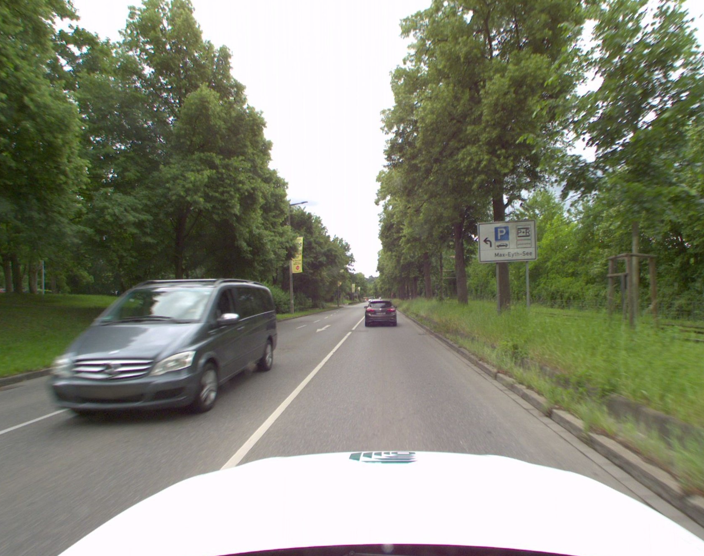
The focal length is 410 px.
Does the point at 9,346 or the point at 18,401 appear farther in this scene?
the point at 9,346

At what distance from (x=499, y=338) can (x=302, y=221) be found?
133ft

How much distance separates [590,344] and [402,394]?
2960 millimetres

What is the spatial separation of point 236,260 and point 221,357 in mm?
23783

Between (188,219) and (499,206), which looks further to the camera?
(188,219)

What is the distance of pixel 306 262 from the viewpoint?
46040mm

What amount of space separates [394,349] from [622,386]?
7748 millimetres

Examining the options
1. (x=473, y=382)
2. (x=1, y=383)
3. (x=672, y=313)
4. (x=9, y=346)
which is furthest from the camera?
(x=672, y=313)

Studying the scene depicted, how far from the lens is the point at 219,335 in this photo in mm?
6466

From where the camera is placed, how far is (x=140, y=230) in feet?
59.7

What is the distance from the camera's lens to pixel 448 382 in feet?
23.2

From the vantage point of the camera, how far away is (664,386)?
4031mm

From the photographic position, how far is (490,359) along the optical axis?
323 inches

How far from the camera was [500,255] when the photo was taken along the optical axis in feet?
40.8

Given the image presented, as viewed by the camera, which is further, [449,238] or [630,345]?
[449,238]

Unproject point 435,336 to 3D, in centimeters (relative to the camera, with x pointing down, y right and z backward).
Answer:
(228, 334, -1574)

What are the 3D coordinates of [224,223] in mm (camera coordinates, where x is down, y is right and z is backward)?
(-2874, -6832, -22723)

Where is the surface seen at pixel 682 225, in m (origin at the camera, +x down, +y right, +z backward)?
(-3.31, 21.27, -24.93)

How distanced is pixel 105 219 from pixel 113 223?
1.11 feet

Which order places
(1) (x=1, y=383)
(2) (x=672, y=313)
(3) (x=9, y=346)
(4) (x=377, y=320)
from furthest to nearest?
1. (2) (x=672, y=313)
2. (4) (x=377, y=320)
3. (3) (x=9, y=346)
4. (1) (x=1, y=383)

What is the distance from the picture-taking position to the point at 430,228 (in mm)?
29845

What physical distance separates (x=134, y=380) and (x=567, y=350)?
20.8ft

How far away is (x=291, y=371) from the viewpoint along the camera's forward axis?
8.62 metres
